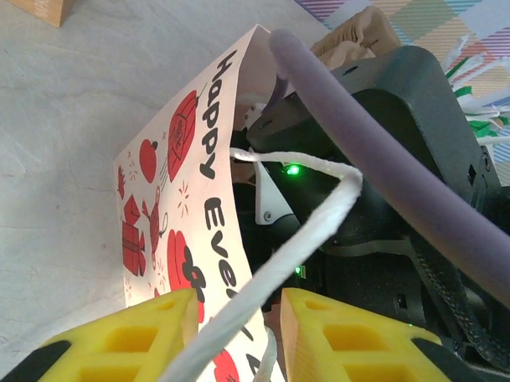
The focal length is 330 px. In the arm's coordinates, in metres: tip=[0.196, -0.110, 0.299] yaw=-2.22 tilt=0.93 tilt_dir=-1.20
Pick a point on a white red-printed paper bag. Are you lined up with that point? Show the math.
White red-printed paper bag: at (187, 214)
Where the gripper would land, going straight down: (70, 290)
Offset right in the image ≈ 0.019 m
Offset up in the image ≈ 0.042 m
Image right, in the arm's axes = (cos(yaw), sin(yaw)) = (cos(-2.22), sin(-2.22)) = (-0.605, -0.797)
Image up, in the arm's axes = (-sin(yaw), cos(yaw)) = (0.797, -0.605)
Move = offset right × image right + offset up × image up = 0.019 × (-0.605, -0.797) + 0.042 × (0.797, -0.605) = (0.022, -0.041) m
Goal = tip + move = (0.196, -0.110) + (0.022, -0.041) = (0.218, -0.151) m
Distance to move = √(0.022² + (-0.041)²) = 0.047 m
Lined up (within 0.02 m)? 0.047 ≥ 0.02, so no
